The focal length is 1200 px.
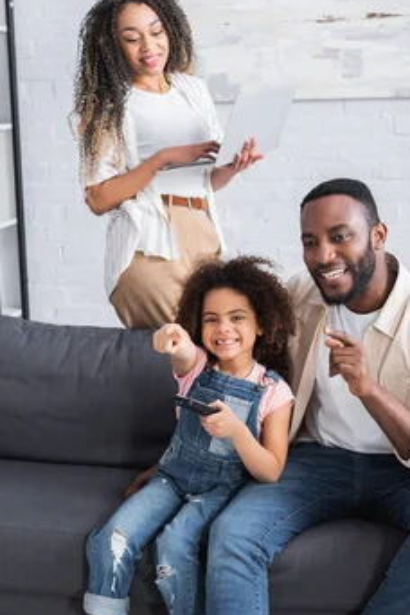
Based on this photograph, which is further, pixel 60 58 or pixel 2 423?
pixel 60 58

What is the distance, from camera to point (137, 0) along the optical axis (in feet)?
9.24

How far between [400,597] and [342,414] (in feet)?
1.34

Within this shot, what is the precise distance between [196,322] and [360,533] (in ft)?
1.79

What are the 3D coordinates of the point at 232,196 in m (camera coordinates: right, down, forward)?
(0.10, -0.39, 4.26)

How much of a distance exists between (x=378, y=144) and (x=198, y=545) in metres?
2.20

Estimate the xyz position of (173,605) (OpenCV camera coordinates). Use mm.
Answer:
(-59, 558, 2251)

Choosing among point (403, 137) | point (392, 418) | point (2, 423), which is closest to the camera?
point (392, 418)

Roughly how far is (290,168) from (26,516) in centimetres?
212

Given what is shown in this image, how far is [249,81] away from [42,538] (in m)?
2.24

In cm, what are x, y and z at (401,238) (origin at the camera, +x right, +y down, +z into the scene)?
(69, -24, 417)

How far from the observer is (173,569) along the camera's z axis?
2.24 metres

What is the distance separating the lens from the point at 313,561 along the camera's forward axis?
2.23m

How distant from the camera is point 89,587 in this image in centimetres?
232

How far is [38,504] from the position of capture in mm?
2445

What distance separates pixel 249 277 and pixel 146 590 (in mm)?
649

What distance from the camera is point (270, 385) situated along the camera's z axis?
238 cm

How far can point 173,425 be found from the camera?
267cm

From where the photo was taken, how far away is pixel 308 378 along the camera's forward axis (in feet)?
7.94

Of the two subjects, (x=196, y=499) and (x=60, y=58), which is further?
(x=60, y=58)

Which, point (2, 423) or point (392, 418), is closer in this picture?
point (392, 418)

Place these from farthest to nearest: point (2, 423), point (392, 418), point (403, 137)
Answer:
point (403, 137) → point (2, 423) → point (392, 418)

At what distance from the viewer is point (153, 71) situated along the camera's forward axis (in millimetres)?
2840
